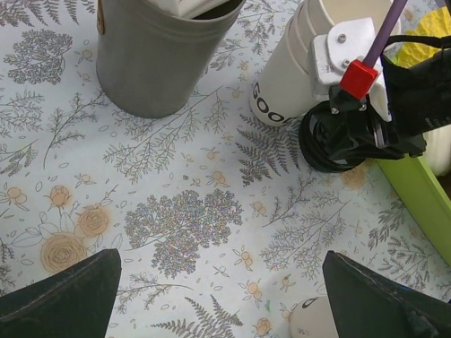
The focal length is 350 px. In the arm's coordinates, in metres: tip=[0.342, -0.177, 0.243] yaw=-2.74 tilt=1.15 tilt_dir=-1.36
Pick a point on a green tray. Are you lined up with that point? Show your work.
Green tray: pixel (414, 182)
Spot straight below the gripper: (138, 282)
Offset right in the image ≈ 0.329 m
Offset up in the image ≈ 0.130 m
Image right, in the arm's axes = (cos(yaw), sin(yaw)) = (cos(-2.74), sin(-2.74)) = (-0.920, -0.391)
Image up, in the arm's axes = (-sin(yaw), cos(yaw)) = (0.391, -0.920)
Move = offset right × image right + offset up × image up = 0.329 × (-0.920, -0.391) + 0.130 × (0.391, -0.920) = (-0.252, -0.248) m
Goal = tip + move = (0.342, -0.177) + (-0.252, -0.248) = (0.090, -0.425) m
Distance to move = √((-0.252)² + (-0.248)²) = 0.354 m
Lined up (within 0.02 m)? 0.354 ≥ 0.02, so no
